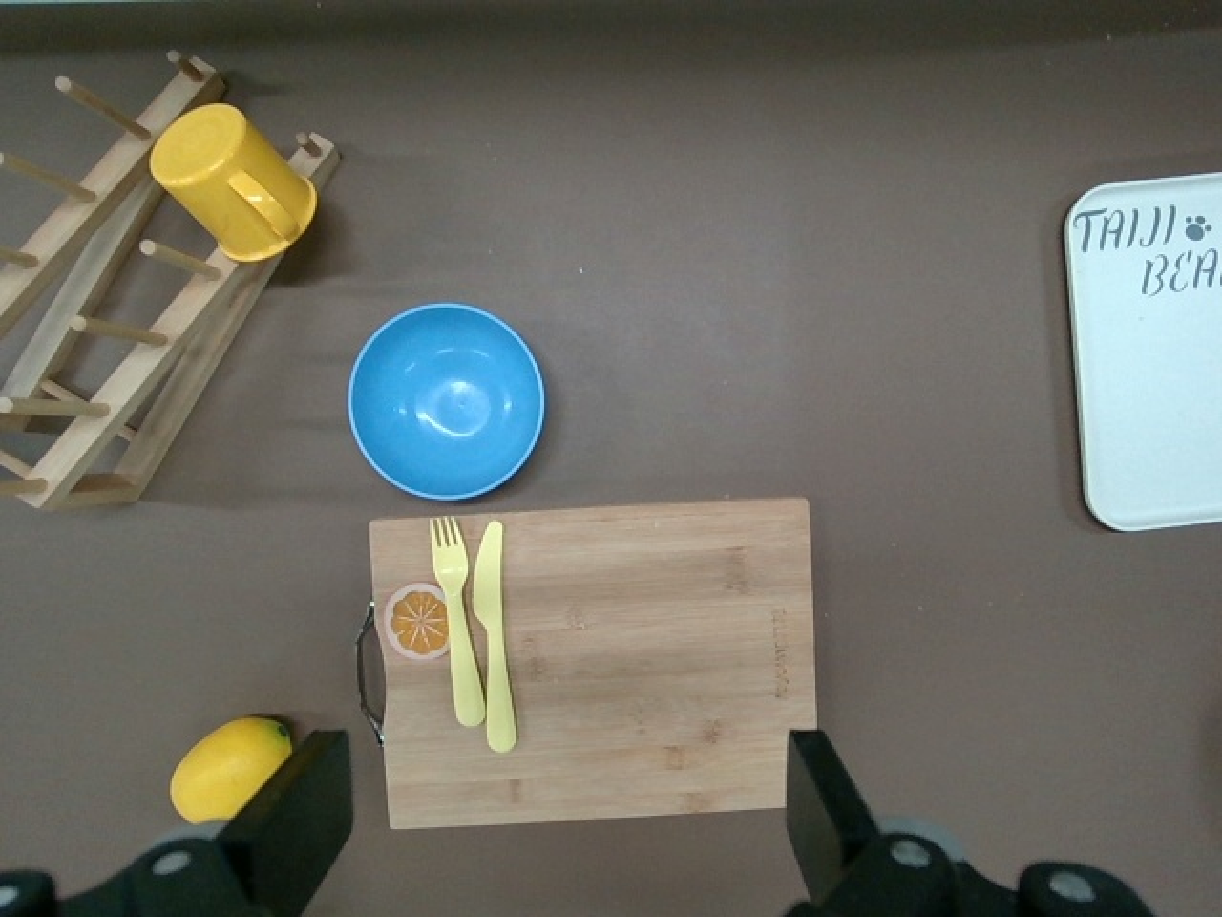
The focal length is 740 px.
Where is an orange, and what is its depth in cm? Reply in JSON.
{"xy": [417, 629], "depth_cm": 55.3}
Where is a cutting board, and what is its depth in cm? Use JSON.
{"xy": [659, 621], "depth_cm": 55.8}
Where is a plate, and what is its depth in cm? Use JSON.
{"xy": [447, 383], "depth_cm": 55.0}
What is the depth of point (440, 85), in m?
0.554
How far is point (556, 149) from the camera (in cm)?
55.7
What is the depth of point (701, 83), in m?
0.557
